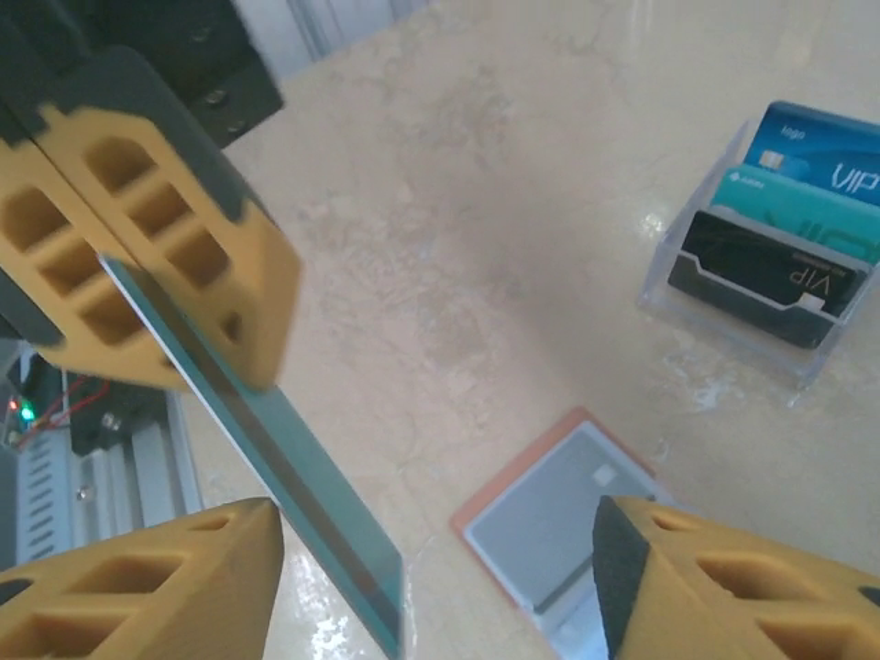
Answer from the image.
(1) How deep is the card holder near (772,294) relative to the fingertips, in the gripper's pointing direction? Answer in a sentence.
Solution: In the pointing direction, the distance still to close between the jaws and the card holder near (772,294) is 21.5 centimetres.
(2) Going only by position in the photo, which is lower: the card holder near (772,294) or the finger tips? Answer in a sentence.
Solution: The finger tips are lower in the photo.
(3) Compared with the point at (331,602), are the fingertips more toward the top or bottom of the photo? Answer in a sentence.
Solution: The fingertips are closer to the top edge than the point at (331,602).
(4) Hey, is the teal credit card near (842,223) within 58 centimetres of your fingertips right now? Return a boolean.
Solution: true
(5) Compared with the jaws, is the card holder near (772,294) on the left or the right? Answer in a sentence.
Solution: In the photo, the card holder near (772,294) is found to the right of the gripper.
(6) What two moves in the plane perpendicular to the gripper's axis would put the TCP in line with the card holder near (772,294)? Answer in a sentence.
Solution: To center the card holder near (772,294) on the tool axis, the gripper moves 18.7 centimetres right and 4.9 centimetres down.
